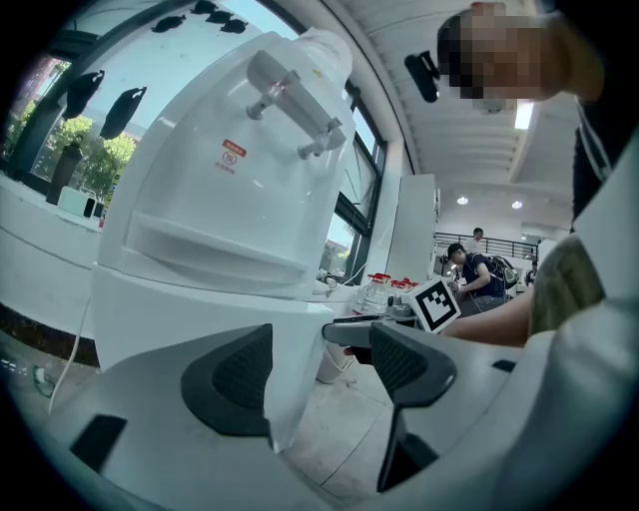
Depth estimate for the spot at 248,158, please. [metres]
about 0.177 metres
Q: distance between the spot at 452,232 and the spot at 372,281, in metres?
about 8.064 metres
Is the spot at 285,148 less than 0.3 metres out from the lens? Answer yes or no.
yes
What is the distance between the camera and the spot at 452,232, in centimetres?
about 610.6 centimetres
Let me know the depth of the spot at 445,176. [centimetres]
about 234.6 centimetres
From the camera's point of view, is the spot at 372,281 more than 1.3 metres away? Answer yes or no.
no
